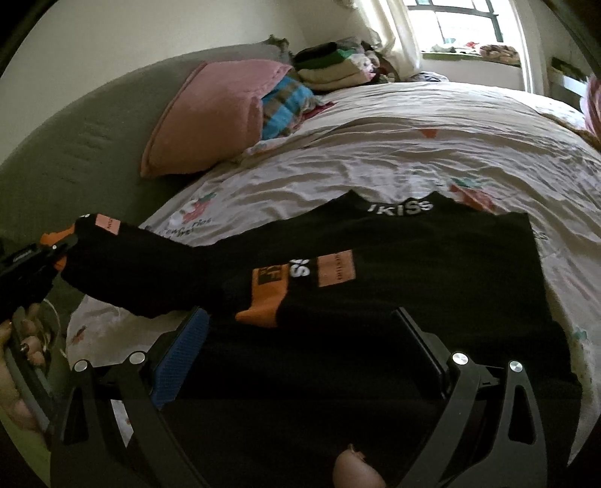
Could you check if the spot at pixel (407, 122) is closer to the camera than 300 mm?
no

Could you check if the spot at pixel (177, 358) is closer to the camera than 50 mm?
no

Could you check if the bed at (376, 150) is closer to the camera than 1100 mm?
yes

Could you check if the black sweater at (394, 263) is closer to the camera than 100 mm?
no

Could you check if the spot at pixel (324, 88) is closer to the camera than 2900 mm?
yes

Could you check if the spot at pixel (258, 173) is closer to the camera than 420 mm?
no

